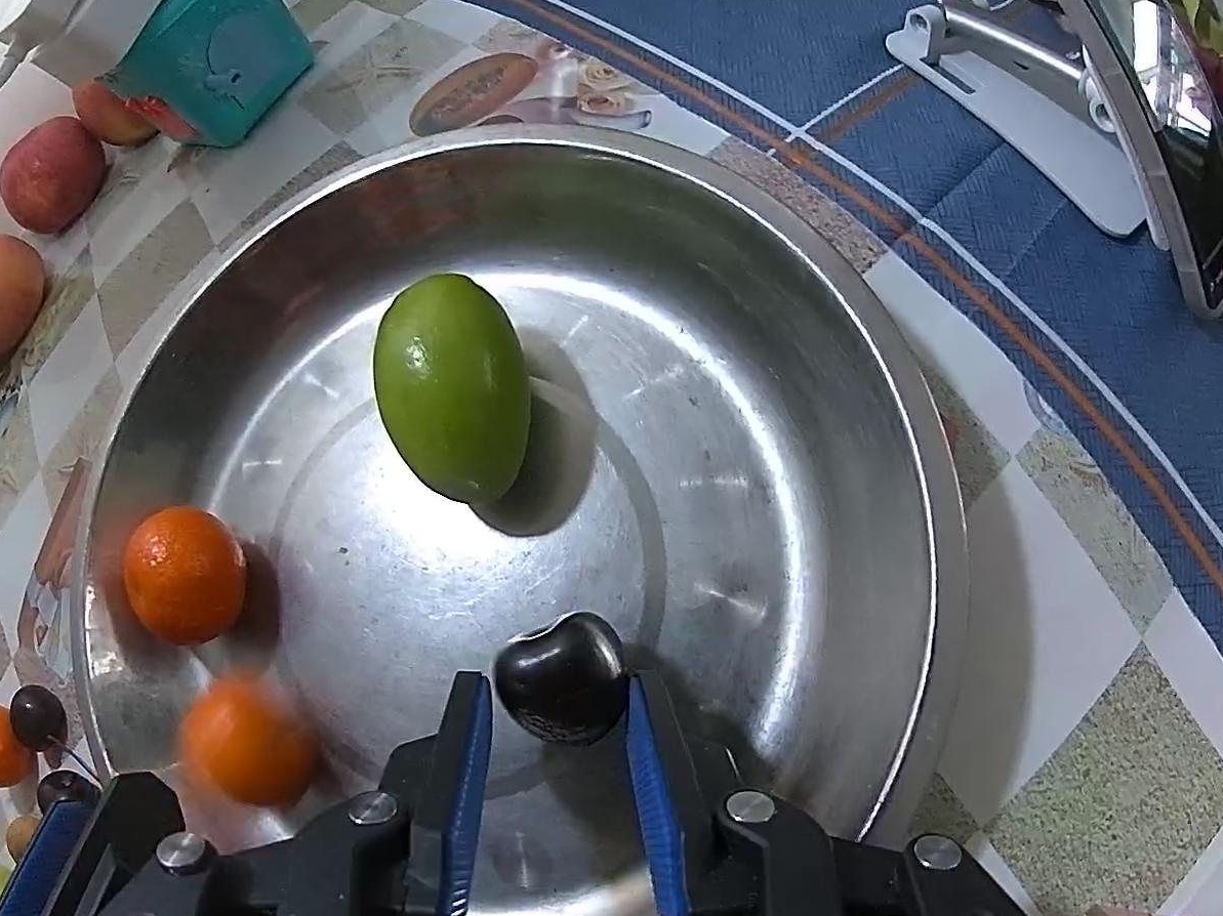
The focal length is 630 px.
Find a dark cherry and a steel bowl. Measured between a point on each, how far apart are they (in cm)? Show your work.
Dark cherry: at (561, 680), depth ~ 11.3 cm
Steel bowl: at (913, 461), depth ~ 10.2 cm
Difference in the image plane ~ 7.7 cm
Depth difference = 11.3 - 10.2 = 1.1 cm
Distance = sqrt(difference in the image plane**2 + depth difference**2) = sqrt(7.7**2 + 1.1**2) = 7.8 cm
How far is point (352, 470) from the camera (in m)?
0.168
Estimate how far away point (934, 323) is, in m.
0.134
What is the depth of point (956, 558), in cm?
9.6
